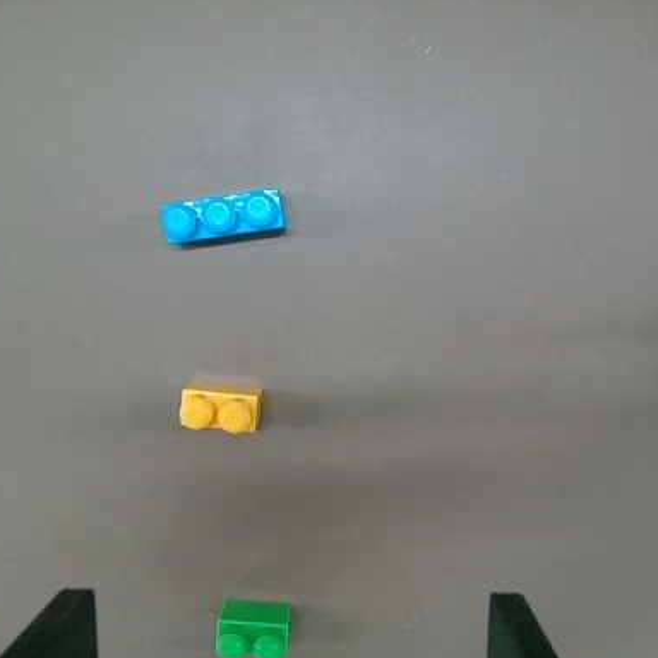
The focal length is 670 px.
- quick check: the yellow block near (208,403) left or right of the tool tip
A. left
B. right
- A
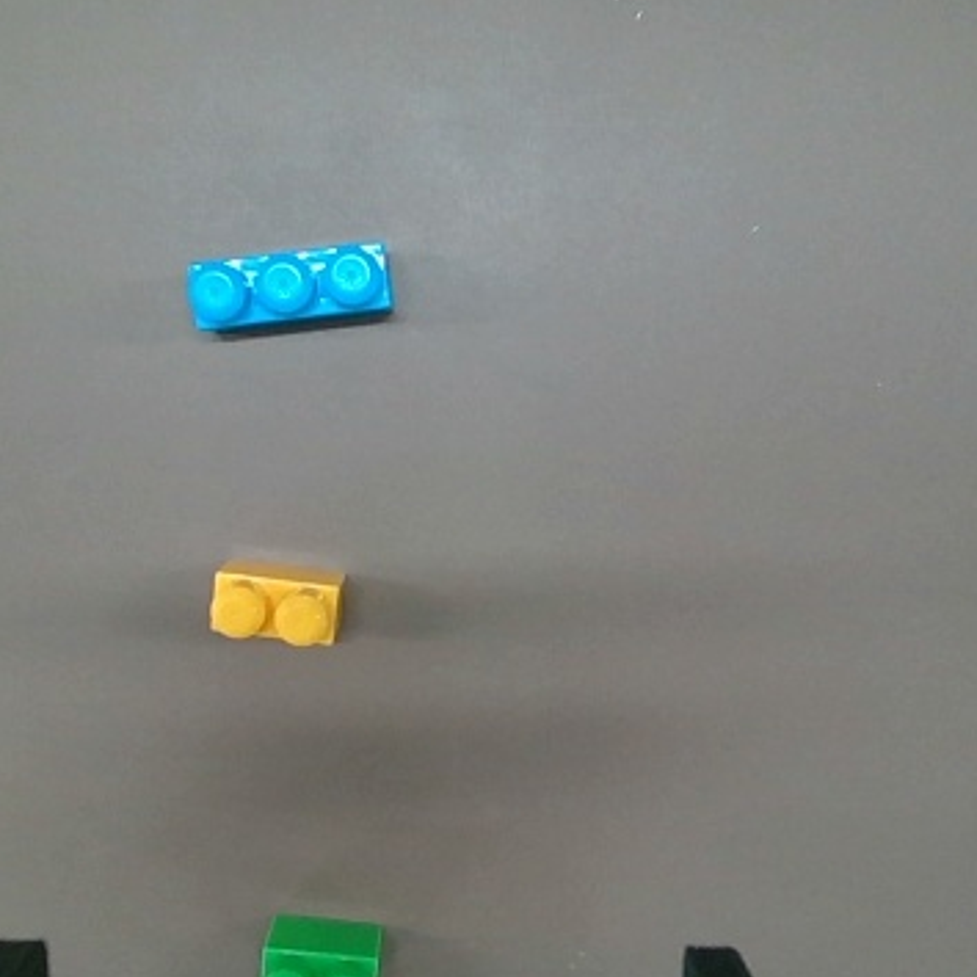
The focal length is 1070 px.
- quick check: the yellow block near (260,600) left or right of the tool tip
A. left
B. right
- A
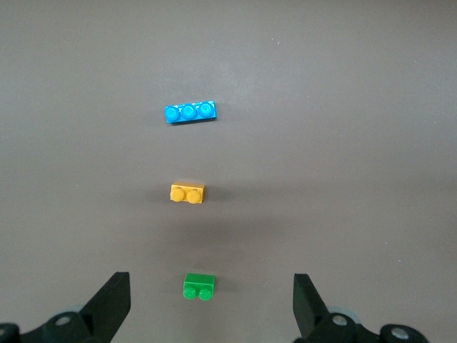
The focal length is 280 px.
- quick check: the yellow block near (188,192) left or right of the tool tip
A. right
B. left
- B
